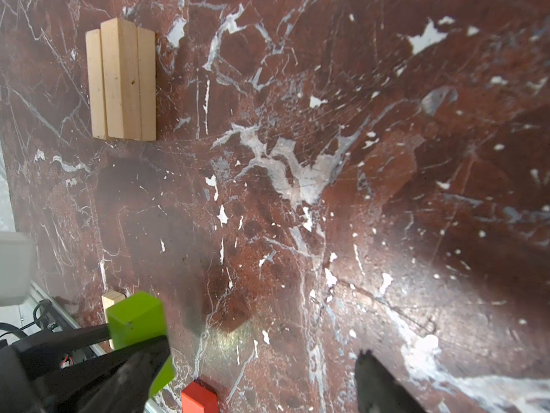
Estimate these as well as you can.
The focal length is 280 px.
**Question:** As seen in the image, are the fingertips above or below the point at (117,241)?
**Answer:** The fingertips appear below the point at (117,241) in the image.

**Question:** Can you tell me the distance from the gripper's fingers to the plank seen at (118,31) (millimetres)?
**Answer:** Roughly 208 mm.

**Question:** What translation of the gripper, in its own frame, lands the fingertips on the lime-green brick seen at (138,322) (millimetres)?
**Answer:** Go 74 mm left, 66 mm down and 78 mm forward.

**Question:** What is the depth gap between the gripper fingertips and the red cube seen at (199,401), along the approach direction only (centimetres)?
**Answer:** That'd be 8 cm.

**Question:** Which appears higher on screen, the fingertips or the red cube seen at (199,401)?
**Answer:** The fingertips are higher in the camera image.

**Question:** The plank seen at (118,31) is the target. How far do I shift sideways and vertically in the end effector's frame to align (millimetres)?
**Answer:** The sideways and vertical offset from the gripper's axis to the plank seen at (118,31) is 86 mm left and 99 mm up.

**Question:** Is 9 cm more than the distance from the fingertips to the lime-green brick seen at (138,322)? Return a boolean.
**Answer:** False

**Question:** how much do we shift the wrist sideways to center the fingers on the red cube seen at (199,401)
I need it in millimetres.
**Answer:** It comes to 39 mm left.

